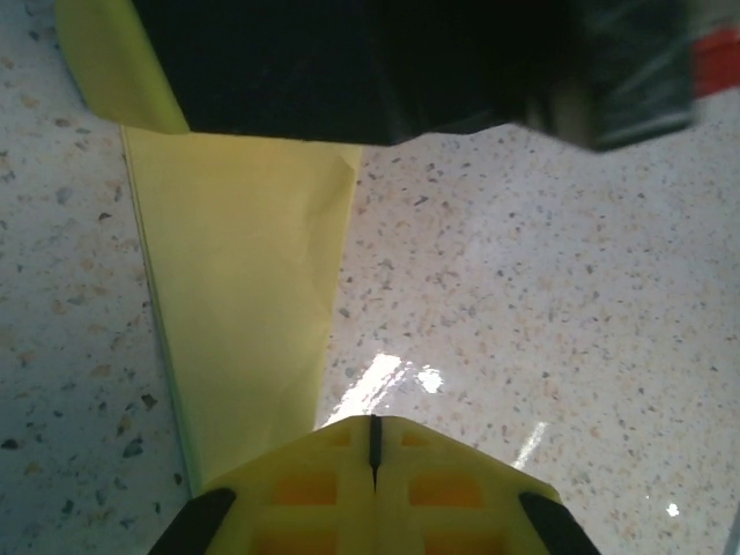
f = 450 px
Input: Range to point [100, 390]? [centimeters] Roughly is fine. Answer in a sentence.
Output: The camera sees point [100, 390] at a depth of 9 centimeters.
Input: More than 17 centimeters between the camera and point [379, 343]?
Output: no
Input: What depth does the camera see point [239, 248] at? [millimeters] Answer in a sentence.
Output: Point [239, 248] appears at a camera distance of 108 millimeters.
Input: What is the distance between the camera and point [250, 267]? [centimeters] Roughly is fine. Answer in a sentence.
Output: From where the picture was taken, point [250, 267] is about 11 centimeters away.
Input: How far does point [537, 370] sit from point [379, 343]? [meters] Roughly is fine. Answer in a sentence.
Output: Between point [379, 343] and point [537, 370], the distance is 0.06 meters.
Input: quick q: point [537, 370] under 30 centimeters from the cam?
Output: yes
